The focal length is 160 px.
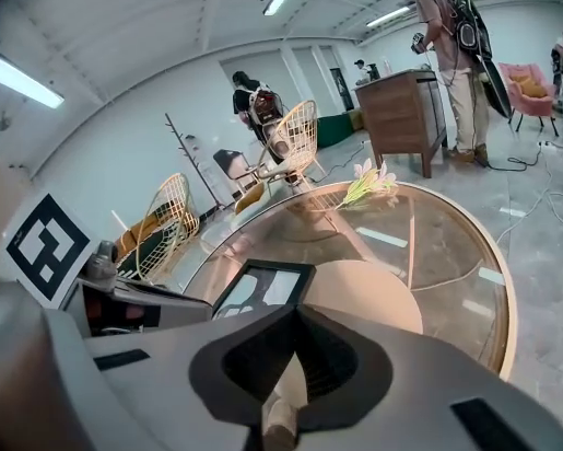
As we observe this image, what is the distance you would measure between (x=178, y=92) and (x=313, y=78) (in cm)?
300.1

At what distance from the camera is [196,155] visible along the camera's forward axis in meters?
2.44

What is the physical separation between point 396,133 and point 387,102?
0.735 ft

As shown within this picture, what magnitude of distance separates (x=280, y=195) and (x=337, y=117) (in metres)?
2.87

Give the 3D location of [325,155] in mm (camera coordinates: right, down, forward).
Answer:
(738, -1195, 2634)

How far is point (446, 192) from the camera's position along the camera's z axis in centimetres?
72.7

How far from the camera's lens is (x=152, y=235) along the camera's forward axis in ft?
6.96

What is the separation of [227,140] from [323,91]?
272.9cm

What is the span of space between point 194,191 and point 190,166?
1.380 feet

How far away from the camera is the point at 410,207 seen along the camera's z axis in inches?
10.80

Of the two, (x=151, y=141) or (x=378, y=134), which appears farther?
(x=151, y=141)

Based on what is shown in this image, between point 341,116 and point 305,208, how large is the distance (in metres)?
3.54

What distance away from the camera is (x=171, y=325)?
0.371 ft

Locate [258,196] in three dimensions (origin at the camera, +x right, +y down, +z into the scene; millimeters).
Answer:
(-186, -233, 1316)

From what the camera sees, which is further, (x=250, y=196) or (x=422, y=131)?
(x=250, y=196)

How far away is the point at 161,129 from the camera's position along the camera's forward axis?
2225 millimetres

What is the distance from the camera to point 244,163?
6.387ft

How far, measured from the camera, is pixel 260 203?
112.0 cm

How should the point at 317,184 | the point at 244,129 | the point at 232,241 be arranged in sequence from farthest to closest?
the point at 244,129, the point at 317,184, the point at 232,241

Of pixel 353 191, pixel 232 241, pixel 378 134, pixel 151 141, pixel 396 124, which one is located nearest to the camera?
pixel 353 191

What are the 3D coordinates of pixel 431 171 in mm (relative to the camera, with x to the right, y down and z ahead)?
(1062, -390, 878)

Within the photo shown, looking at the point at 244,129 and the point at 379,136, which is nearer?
the point at 379,136

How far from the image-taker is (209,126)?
100.56 inches
